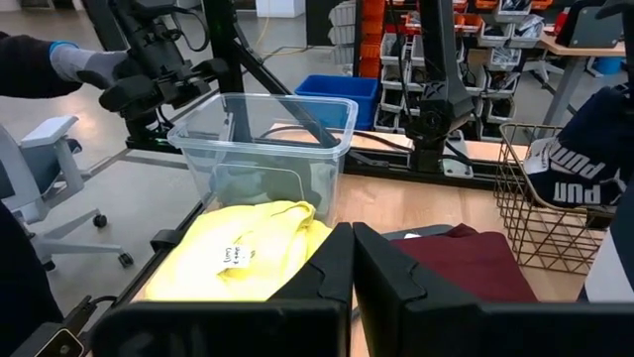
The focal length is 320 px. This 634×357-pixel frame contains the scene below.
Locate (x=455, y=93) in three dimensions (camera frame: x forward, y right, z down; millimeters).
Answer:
(497, 214, -135)

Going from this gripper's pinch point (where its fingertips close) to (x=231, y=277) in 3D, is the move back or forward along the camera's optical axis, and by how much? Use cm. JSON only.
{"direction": "forward", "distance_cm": 26.4}

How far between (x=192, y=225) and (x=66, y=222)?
1.774 m

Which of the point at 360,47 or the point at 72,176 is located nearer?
the point at 72,176

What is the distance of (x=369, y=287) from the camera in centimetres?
7.9

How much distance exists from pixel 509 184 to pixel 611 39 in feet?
5.781

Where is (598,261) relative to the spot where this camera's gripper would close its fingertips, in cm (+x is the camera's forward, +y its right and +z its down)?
(15.3, 22.3, 4.9)

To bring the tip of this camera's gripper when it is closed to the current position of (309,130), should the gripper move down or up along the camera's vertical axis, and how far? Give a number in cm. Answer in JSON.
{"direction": "up", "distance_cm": 10.8}

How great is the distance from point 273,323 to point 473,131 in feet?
7.806

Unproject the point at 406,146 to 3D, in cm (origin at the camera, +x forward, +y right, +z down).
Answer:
(69.8, 19.3, -7.4)

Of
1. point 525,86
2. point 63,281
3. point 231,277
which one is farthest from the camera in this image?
point 525,86

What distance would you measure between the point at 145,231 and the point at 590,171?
1.838 metres

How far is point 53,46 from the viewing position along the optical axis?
1.427 feet

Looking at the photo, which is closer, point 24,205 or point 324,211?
point 324,211

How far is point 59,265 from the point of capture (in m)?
1.509

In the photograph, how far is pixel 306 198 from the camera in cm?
46.5

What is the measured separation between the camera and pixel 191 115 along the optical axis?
0.498 metres

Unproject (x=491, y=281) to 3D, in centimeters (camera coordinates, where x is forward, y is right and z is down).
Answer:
(37.2, 20.4, 11.9)

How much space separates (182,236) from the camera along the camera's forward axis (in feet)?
1.561

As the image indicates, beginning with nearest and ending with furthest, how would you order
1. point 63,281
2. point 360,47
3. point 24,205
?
1. point 24,205
2. point 63,281
3. point 360,47

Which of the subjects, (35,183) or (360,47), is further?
(360,47)

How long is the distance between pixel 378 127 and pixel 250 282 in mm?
2109

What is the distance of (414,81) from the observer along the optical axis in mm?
2076

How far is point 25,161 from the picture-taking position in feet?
3.540

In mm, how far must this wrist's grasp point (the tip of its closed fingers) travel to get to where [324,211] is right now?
365

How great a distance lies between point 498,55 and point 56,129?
7.269ft

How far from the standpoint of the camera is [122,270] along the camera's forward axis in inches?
58.08
